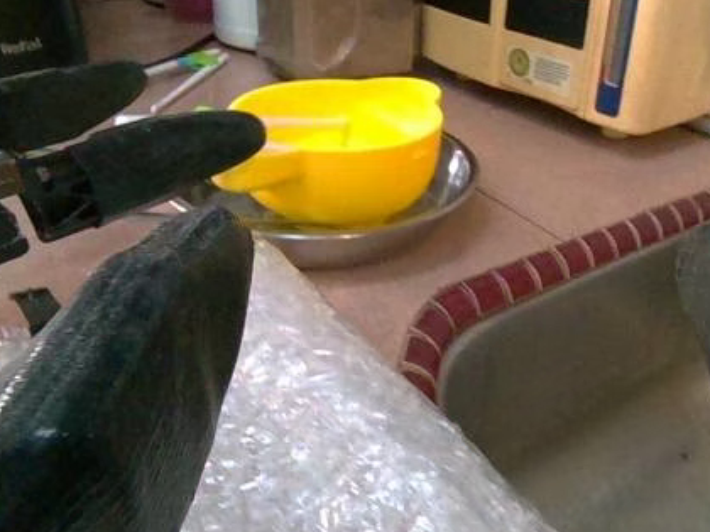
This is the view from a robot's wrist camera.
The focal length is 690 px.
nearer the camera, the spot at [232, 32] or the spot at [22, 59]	the spot at [22, 59]
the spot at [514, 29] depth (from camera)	45.5 centimetres
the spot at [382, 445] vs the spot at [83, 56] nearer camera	the spot at [382, 445]
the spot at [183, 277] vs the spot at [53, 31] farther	the spot at [53, 31]
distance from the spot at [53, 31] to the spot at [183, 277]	45.6 centimetres
